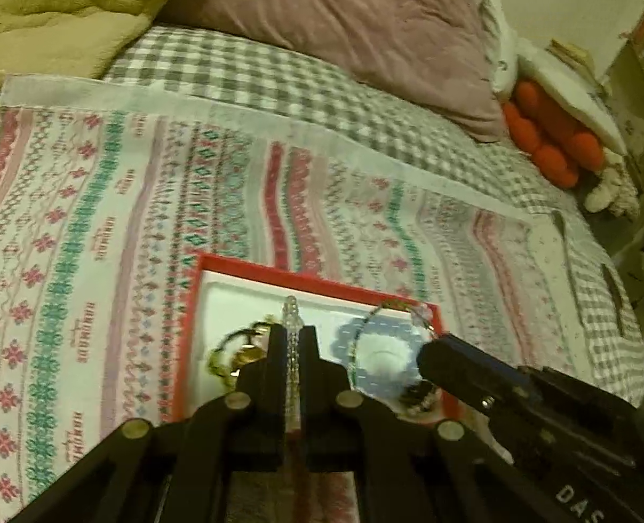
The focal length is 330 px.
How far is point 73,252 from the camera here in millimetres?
176

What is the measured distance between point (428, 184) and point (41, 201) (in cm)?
41.7

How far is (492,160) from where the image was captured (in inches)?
26.32

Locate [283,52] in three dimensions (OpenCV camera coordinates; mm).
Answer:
(-50, -300, 402)

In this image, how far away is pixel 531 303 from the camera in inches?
16.15

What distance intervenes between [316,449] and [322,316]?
0.462 feet

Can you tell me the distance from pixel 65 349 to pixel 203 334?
88mm

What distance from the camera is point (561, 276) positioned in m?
0.498

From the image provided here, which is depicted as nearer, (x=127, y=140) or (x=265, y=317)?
(x=265, y=317)

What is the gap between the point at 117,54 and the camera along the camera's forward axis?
0.252 metres

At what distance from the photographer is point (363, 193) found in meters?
0.353

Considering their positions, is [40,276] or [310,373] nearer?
[310,373]

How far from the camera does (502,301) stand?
0.376 m

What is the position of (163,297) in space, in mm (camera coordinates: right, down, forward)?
(-102, 24, 195)

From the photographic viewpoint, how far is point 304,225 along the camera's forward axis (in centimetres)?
29.8

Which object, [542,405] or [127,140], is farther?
[127,140]

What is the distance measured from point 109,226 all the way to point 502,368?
0.820ft

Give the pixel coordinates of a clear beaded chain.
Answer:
(291, 312)
